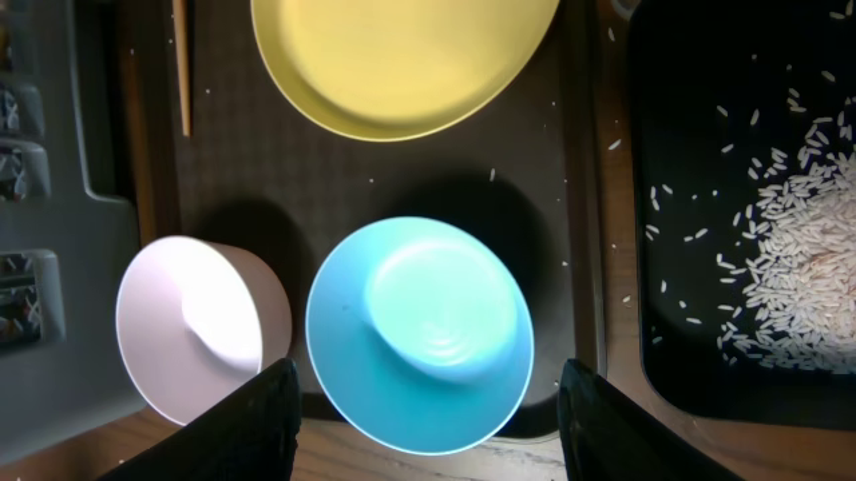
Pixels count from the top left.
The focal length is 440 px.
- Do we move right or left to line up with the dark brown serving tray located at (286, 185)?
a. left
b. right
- a. left
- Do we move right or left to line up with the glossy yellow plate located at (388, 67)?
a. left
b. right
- a. left
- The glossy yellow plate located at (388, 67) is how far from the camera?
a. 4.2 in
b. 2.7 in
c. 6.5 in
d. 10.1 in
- d. 10.1 in
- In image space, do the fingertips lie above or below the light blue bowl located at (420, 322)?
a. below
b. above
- a. below
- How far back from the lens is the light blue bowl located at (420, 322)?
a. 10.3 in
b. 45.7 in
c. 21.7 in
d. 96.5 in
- a. 10.3 in
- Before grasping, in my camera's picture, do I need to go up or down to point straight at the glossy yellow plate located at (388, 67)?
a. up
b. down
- a. up
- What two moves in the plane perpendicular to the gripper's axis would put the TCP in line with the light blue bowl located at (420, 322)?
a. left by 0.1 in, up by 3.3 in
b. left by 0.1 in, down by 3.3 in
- b. left by 0.1 in, down by 3.3 in
